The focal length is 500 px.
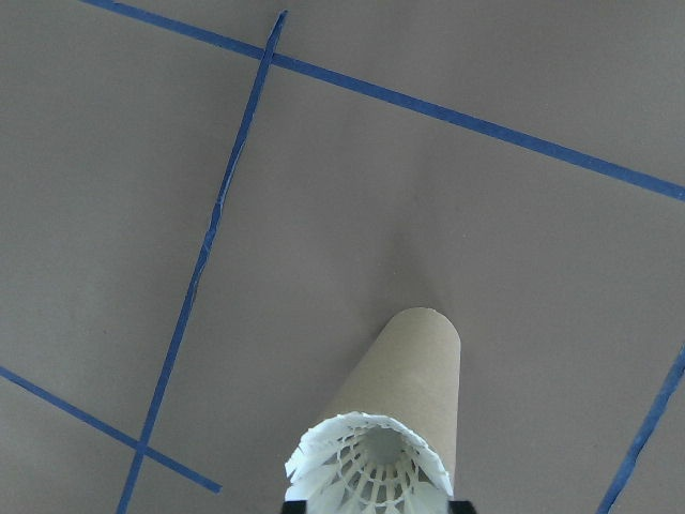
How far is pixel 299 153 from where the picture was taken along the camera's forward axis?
43.7 centimetres

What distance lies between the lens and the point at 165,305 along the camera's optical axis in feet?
1.588

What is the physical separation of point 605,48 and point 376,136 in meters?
0.181

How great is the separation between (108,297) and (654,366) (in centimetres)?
48.5

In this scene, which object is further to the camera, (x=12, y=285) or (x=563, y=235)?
(x=12, y=285)

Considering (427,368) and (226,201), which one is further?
(226,201)

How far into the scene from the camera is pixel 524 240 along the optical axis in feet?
1.301

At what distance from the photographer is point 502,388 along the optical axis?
411mm

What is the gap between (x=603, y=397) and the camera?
39.2 cm

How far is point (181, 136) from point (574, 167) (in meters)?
0.338

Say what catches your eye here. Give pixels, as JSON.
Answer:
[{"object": "badminton ball", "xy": [368, 470]}]

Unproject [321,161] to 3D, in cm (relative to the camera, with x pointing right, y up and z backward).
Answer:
(-1.8, 9.0, -43.2)

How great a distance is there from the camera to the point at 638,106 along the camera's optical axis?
0.369 meters

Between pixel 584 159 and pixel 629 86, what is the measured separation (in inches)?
2.34

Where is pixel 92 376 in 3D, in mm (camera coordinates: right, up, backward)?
(-255, -113, -513)

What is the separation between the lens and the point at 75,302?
20.08 inches

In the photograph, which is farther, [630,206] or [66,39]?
[66,39]

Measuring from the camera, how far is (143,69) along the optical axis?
0.468m
